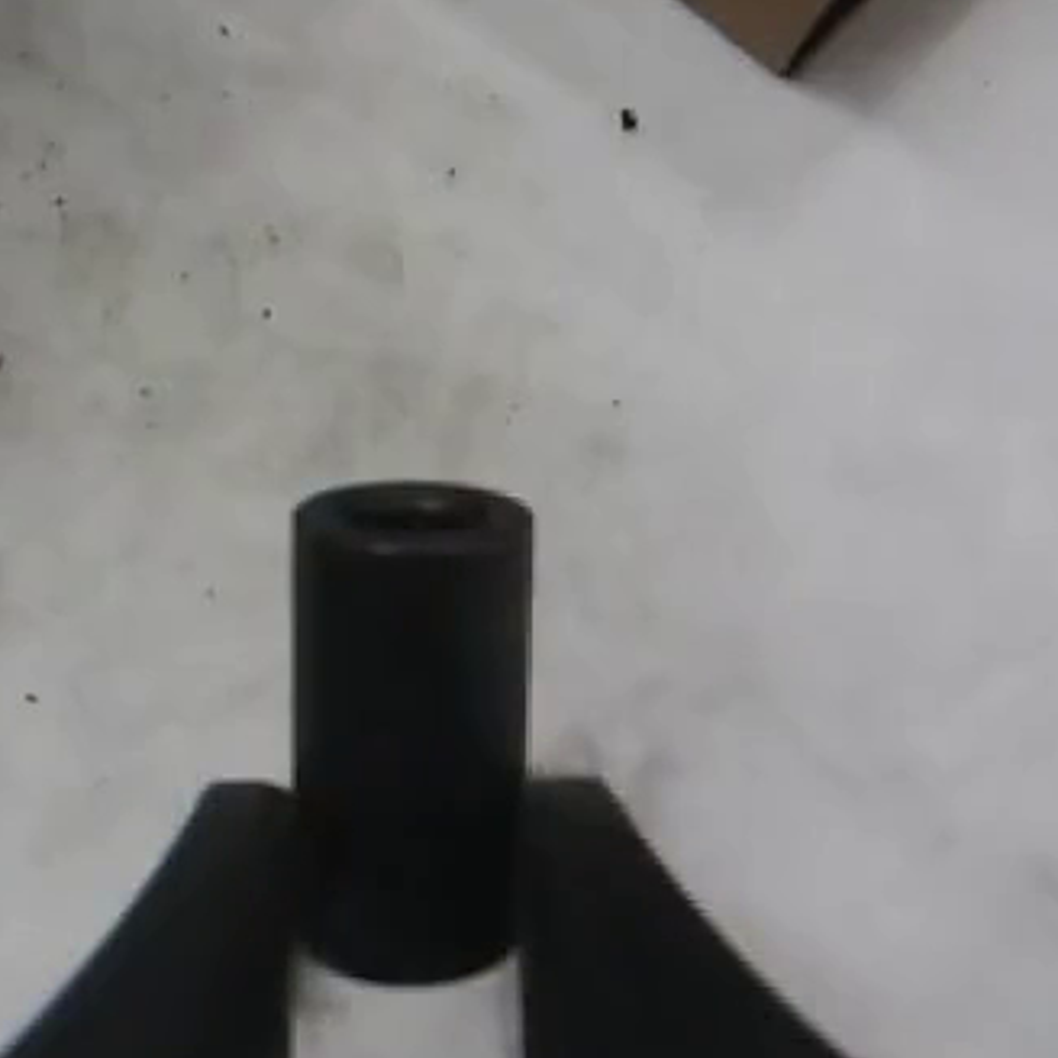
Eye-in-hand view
Query: To pick up the short black cylinder located at (414, 575), how wide is it across? Tell me briefly.
Result: 17 mm wide.
Query: Please, the length of the short black cylinder located at (414, 575)? Tell me briefly.
Result: close to 36 mm
Query: Guess how far the short black cylinder located at (414, 575) is from the lens. Tell me briefly.
Result: 107 mm or so.
